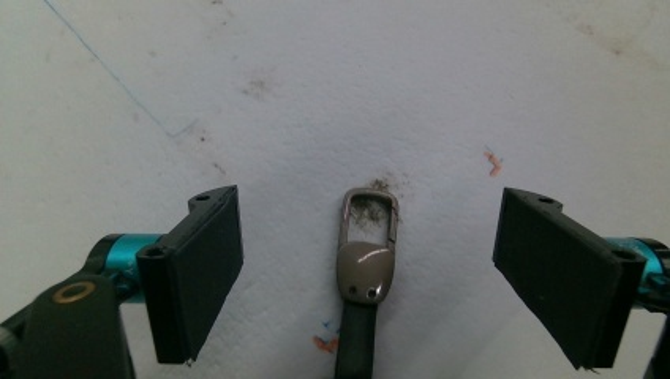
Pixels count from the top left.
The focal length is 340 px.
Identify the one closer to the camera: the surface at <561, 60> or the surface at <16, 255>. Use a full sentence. Depth-wise, of the surface at <561, 60> and the surface at <16, 255>, the nearer is the surface at <16, 255>.
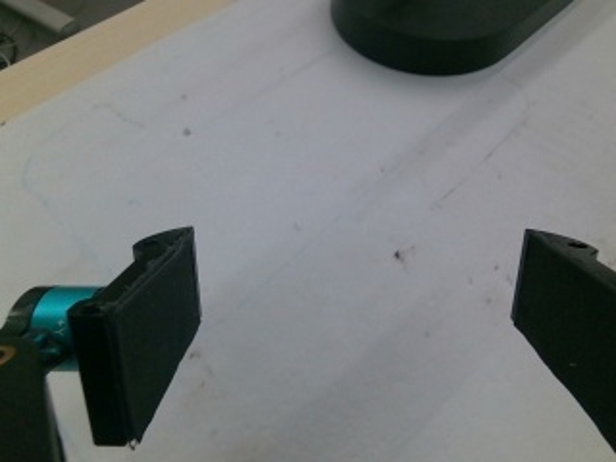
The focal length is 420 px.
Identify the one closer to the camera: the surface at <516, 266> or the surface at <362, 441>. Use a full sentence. Depth-wise, of the surface at <516, 266> and the surface at <362, 441>, the nearer is the surface at <362, 441>.
